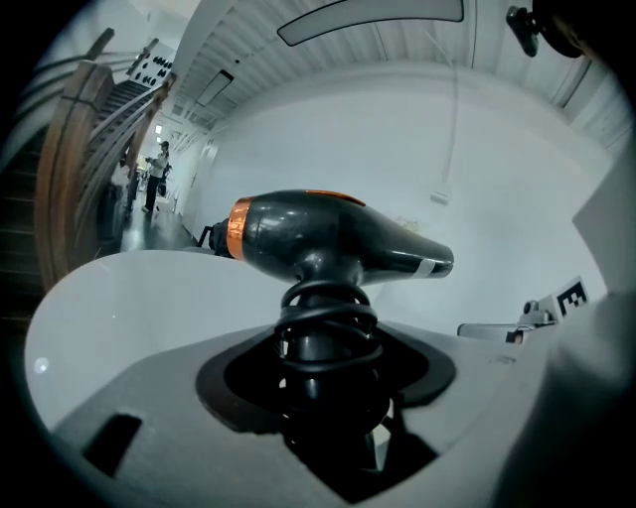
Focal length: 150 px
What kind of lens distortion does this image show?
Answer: Strong fisheye curving
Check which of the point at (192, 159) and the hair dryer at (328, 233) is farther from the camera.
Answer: The point at (192, 159).
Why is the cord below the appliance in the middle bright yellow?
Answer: The cord below the appliance isn't yellow; it is black.
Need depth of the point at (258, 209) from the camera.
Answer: 0.106 meters.
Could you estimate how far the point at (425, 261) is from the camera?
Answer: 0.133 meters.
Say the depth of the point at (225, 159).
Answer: 1.667 meters.
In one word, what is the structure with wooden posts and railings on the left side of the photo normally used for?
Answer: Climbing
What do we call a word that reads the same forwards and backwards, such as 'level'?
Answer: A word that reads the same in both directions is called a palindrome.
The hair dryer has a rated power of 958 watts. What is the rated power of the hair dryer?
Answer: 958 watts
